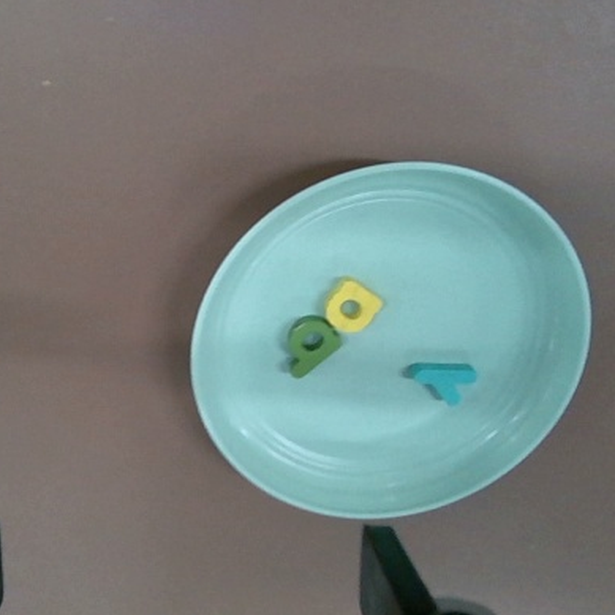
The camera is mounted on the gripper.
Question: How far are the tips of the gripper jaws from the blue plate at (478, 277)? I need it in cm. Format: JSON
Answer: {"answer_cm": 21.7}

